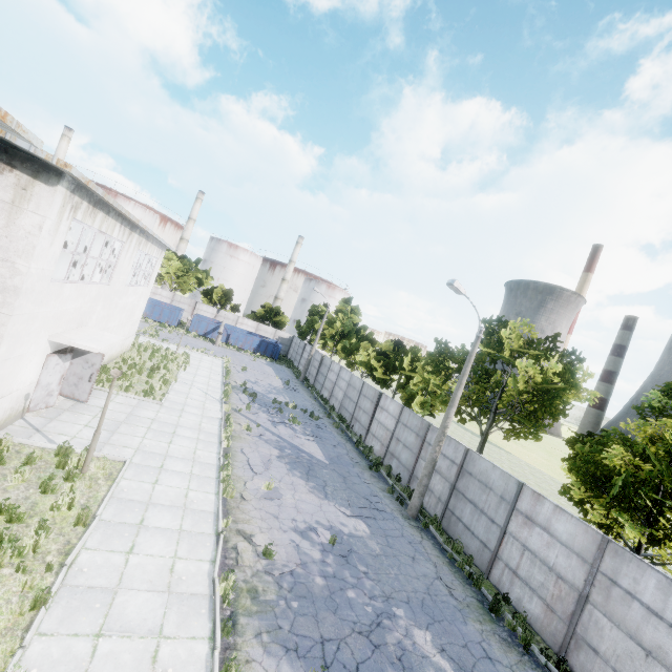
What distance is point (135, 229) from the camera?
16.2 meters

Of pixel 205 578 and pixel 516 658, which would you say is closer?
pixel 205 578

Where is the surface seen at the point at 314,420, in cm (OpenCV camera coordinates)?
(-154, 607, 2411)

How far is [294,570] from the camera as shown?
9219mm

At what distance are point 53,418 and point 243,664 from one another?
35.9 feet

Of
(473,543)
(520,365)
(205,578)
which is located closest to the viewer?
(205,578)

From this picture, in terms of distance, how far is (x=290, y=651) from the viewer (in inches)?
274

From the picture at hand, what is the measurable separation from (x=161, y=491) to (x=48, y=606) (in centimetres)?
427

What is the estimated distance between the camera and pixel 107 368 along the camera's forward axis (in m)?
18.5

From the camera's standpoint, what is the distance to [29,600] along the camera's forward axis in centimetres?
613

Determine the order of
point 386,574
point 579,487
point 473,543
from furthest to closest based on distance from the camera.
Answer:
point 473,543 → point 579,487 → point 386,574

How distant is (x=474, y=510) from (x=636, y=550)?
4.98m

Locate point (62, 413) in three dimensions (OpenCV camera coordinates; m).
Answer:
(-10.42, 2.94, 12.80)

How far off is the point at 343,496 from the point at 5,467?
443 inches

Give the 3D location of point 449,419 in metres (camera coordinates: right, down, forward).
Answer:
(5.02, 3.68, 14.81)

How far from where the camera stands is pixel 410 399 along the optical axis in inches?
1085

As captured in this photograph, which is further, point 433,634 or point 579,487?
point 579,487

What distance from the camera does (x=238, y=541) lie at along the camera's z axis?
9.55m

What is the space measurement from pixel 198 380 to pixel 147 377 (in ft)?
12.7

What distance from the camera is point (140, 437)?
13.1 meters

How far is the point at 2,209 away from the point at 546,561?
1854 centimetres

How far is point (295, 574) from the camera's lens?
9078 mm

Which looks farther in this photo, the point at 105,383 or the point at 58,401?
the point at 105,383
